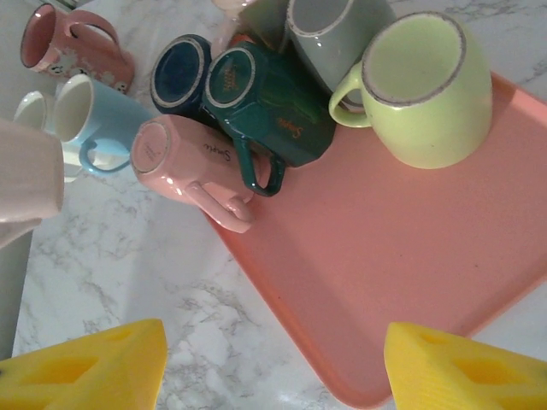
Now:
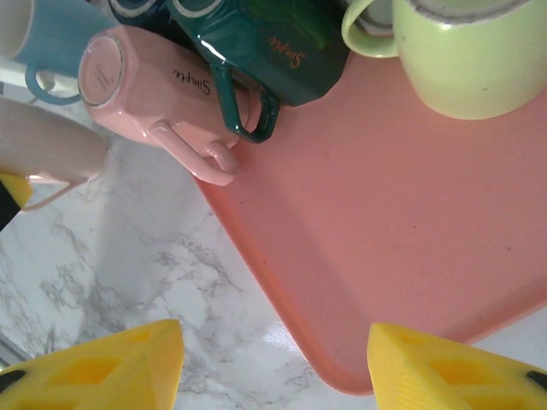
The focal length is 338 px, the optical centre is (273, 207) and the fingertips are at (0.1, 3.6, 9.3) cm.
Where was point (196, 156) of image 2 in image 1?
[220, 209]
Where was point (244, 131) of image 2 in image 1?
[259, 187]
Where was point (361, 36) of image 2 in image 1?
[344, 113]
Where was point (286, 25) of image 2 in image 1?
[288, 109]
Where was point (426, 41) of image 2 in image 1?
[385, 117]
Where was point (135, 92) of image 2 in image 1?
[176, 161]
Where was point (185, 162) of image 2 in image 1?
[212, 214]
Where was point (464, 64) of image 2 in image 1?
[413, 130]
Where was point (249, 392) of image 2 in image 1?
out of view
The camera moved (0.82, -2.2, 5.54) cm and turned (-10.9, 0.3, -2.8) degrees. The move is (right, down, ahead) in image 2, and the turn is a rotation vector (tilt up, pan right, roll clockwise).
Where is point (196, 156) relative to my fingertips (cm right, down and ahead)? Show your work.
In image 1: (220, 209)
Lens distortion: small
Without the rotation = (220, 209) rotated by (10.9, -0.3, 2.8) degrees = (219, 141)
Shift in x = 219 − 196 = 23 px
Pixels from centre = 219 − 273 = -54 px
Depth = (focal length × move right − pixels from centre × move ahead) ÷ shift = (338 × 0.82 − (-54) × 5.54) ÷ 23 = (277.16 − (-299.16)) ÷ 23 = 576.32 ÷ 23 = 25.1 cm
Right of the camera = (x − centre x) × depth ÷ focal length = (196 − 273) × 25.1 ÷ 338 = -5.7 cm
Down from the camera = (y − centre y) × depth ÷ focal length = (156 − 207) × 25.1 ÷ 338 = -3.8 cm
Offset = (right, down, depth) − fingertips = (-5.7, -3.8, 25.1) − (0.1, 3.6, 9.3) = (-5.8, -7.4, 15.8) cm
Is that point where the fingertips would close? no
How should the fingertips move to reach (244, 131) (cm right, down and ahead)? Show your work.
In image 1: (259, 187)
Lens distortion: small
Without the rotation = (259, 187) rotated by (10.9, -0.3, 2.8) degrees = (259, 120)
Shift in x = 259 − 244 = 15 px
Pixels from centre = 259 − 273 = -14 px
Depth = (focal length × move right − pixels from centre × move ahead) ÷ shift = (338 × 0.82 − (-14) × 5.54) ÷ 15 = (277.16 − (-77.56)) ÷ 15 = 354.72 ÷ 15 = 23.6 cm
Right of the camera = (x − centre x) × depth ÷ focal length = (244 − 273) × 23.6 ÷ 338 = -2.0 cm
Down from the camera = (y − centre y) × depth ÷ focal length = (131 − 207) × 23.6 ÷ 338 = -5.3 cm
Offset = (right, down, depth) − fingertips = (-2.0, -5.3, 23.6) − (0.1, 3.6, 9.3) = (-2.1, -8.9, 14.3) cm
Is that point where the fingertips would close? no
